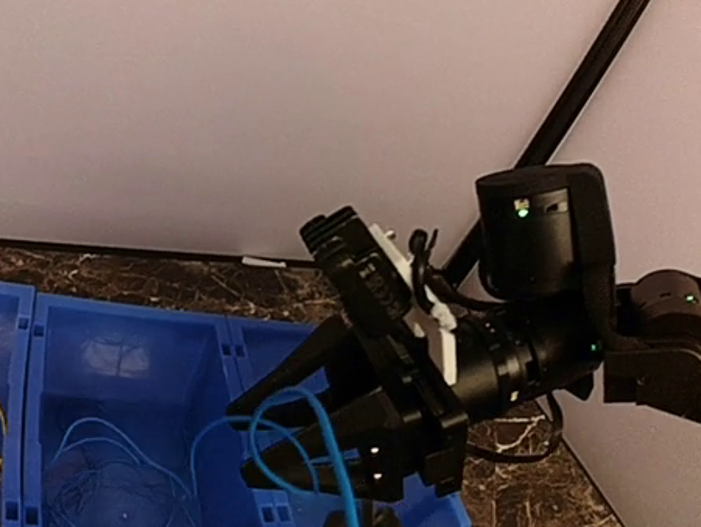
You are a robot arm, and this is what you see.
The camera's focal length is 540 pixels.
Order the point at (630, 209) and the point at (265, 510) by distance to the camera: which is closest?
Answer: the point at (265, 510)
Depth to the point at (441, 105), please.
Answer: about 26.9 inches
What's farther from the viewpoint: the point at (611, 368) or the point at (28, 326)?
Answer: the point at (28, 326)
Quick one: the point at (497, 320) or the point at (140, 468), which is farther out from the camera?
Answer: the point at (140, 468)
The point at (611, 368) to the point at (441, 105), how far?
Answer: about 20.4 inches
